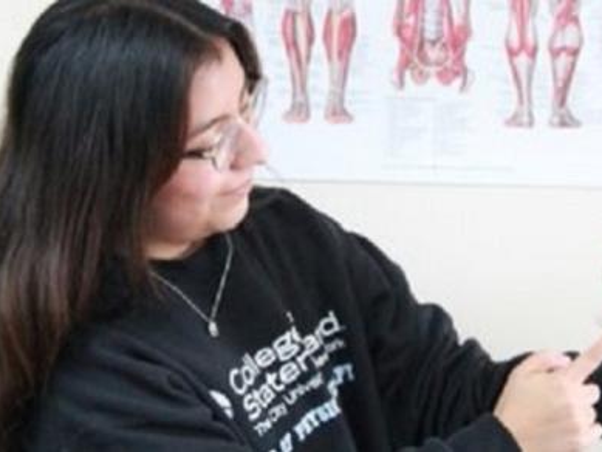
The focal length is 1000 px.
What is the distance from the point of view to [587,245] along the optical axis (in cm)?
103

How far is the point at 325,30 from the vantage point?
3.32 ft

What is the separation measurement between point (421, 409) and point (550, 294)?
0.21 m

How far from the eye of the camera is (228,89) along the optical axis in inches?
29.5

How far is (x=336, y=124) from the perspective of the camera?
103 centimetres

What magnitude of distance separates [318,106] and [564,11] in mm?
264

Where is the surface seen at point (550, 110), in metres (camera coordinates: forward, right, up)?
(1.00, 0.25, 0.12)

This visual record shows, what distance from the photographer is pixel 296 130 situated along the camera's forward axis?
1.03 meters

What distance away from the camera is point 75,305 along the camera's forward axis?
75cm

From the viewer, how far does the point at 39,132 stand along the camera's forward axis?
29.2 inches

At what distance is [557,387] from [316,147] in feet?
1.27

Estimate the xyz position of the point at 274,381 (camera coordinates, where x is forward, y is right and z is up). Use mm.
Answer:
(840, -22, -130)

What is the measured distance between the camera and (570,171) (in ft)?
3.33

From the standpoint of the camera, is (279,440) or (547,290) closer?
(279,440)

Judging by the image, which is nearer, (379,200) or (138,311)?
(138,311)

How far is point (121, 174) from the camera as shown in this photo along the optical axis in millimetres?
727

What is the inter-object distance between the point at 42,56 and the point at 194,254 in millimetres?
210

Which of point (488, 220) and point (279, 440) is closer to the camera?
point (279, 440)

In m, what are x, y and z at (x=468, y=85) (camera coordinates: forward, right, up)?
(1.01, 0.17, 0.14)

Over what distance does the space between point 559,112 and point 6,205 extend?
0.55 m

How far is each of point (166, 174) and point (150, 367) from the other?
0.46 ft
